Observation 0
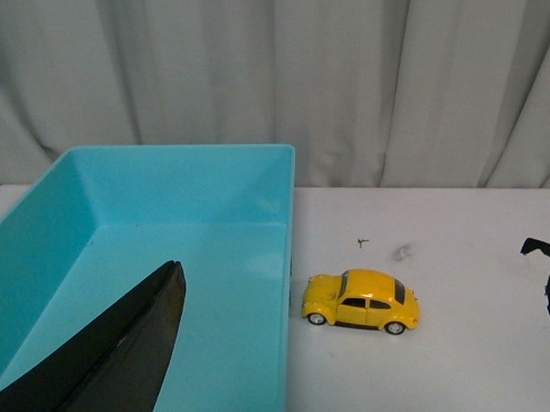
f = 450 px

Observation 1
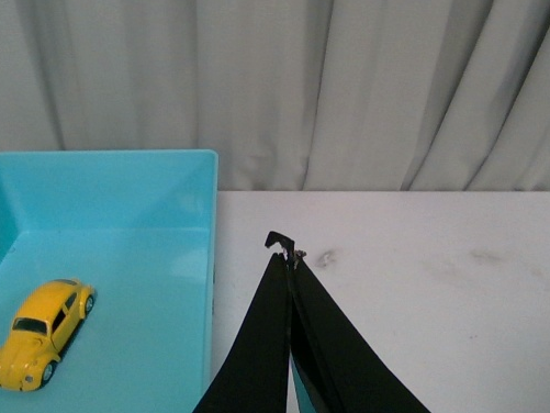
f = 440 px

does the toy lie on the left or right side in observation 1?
Left.
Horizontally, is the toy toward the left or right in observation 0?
Right.
